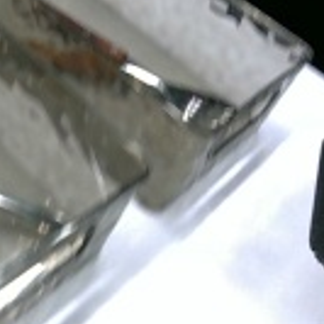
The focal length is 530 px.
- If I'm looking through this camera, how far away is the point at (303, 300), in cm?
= 33.8
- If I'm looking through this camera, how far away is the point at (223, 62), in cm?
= 43.0
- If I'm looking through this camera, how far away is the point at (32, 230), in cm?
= 29.0
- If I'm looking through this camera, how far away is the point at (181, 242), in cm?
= 33.0
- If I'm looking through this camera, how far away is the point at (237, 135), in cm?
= 36.4
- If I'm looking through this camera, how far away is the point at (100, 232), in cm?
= 26.3
